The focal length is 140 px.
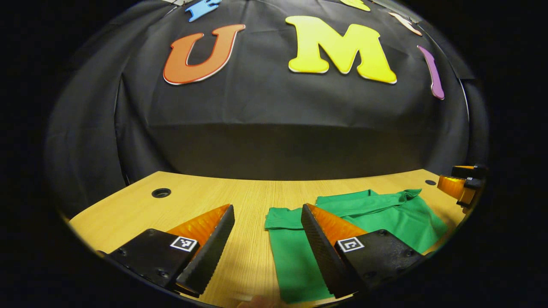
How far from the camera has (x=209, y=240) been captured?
0.07 m

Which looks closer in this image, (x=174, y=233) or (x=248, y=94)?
(x=174, y=233)

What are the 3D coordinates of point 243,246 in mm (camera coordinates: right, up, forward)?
(-45, -154, 161)

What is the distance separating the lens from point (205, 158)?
35.2cm

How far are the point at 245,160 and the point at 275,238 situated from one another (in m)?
0.23

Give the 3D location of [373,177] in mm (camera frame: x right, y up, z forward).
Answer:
(331, -80, 362)

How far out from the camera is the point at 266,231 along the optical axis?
19.8cm

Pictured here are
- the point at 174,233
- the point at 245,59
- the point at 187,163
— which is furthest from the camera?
the point at 187,163

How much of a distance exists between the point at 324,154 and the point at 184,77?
48.3cm

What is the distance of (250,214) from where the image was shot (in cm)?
23.7

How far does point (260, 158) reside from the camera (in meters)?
0.35

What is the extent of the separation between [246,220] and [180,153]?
0.30 meters

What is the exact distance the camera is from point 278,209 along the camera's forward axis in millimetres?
253

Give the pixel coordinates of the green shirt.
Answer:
(385, 214)

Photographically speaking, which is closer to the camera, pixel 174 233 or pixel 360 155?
pixel 174 233

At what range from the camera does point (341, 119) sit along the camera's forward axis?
0.31 meters

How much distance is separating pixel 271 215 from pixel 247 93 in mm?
311

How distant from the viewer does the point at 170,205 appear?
0.23 metres
